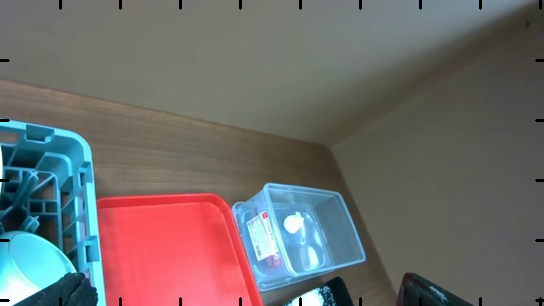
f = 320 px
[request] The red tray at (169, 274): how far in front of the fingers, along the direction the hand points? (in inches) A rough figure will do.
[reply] Along the tool axis, the red tray at (169, 274) sits beyond the tool tip by 12 inches.
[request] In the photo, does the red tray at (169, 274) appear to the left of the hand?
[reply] yes
